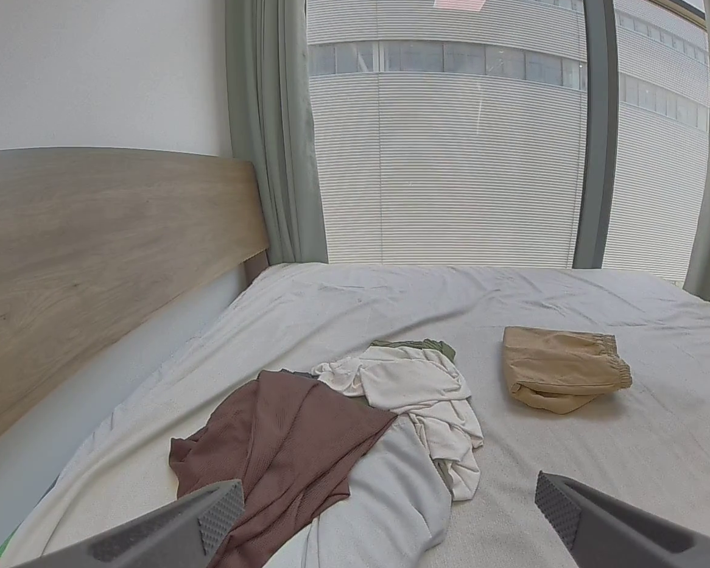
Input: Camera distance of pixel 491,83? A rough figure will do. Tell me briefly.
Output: It's roughly 1.30 m from the lens.
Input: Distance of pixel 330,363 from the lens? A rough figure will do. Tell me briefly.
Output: Approximately 0.62 m.
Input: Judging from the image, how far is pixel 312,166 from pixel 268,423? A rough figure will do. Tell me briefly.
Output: About 1.17 m apart.
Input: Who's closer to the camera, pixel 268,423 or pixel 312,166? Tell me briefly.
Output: It's pixel 268,423.
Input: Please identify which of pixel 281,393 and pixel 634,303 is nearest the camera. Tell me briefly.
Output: Pixel 281,393, it seems.
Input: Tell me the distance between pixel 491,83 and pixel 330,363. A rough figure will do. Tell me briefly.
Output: Looks like 1.47 m.
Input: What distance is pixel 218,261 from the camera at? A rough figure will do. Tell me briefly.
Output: I'd say 1.01 m.
